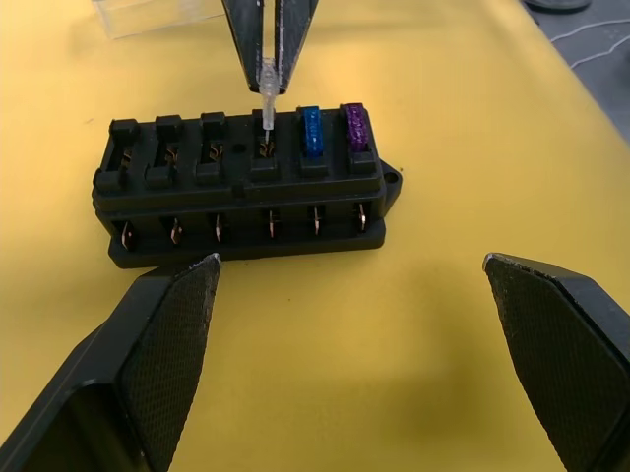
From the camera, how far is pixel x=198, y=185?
11.2 centimeters.
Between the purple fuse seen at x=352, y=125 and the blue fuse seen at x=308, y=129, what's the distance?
1.4 centimeters.
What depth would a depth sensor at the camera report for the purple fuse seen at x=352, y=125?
11.8 centimeters.
